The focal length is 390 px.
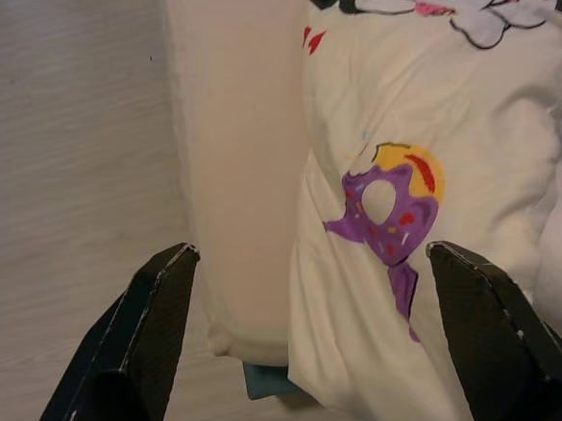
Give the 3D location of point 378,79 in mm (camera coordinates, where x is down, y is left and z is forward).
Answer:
(-99, -74, 299)

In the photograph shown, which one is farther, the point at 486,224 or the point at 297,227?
the point at 297,227

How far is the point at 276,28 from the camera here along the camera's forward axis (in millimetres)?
496

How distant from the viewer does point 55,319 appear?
87.7cm

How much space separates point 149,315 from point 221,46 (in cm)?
49.4

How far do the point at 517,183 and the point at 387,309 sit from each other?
0.366 feet

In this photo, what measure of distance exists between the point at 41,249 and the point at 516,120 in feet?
3.337

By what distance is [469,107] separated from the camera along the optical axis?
9.49 inches

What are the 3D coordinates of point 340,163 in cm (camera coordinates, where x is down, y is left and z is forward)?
(-3.6, -4.6, 31.0)

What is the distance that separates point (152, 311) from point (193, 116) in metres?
0.438

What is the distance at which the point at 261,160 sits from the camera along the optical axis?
43.9 centimetres

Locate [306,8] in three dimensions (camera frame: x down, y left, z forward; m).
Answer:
(-0.228, -0.029, 0.449)

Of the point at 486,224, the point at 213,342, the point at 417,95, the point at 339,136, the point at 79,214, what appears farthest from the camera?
the point at 79,214

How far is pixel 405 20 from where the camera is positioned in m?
0.318

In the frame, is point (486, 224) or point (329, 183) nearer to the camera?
point (486, 224)

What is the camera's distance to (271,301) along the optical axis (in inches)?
16.10

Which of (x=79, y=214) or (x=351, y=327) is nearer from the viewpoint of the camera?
(x=351, y=327)

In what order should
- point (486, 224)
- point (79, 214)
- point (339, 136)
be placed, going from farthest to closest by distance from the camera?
point (79, 214)
point (339, 136)
point (486, 224)

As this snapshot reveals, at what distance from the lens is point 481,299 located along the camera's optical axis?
0.277 ft

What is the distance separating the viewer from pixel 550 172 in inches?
8.40

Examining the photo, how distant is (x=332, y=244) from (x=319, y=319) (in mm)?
65

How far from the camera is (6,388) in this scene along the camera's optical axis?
83.4cm

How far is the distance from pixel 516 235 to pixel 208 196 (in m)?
0.324
